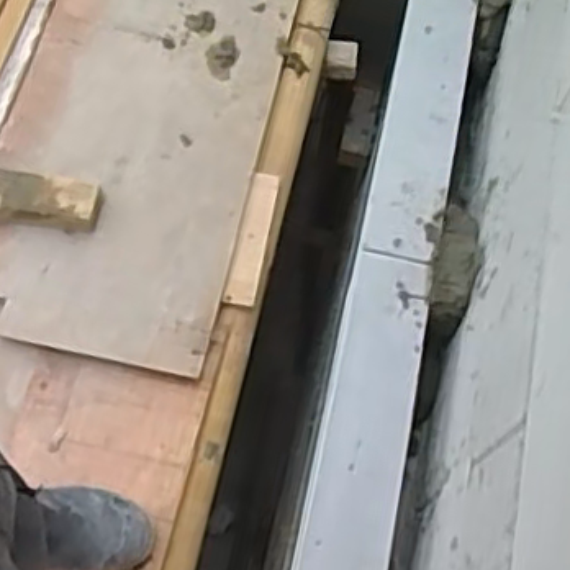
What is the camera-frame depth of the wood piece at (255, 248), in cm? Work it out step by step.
Opposite edges: (270, 174), (238, 306)
Actual size across the view ≈ 20.0 cm
Size in the image = √((270 - 238)² + (306 - 174)²) = 136 px
Focal length ≈ 960 px
Depth = focal length · actual size / size in the image = 960 · 20.0 / 136 = 141.2 cm
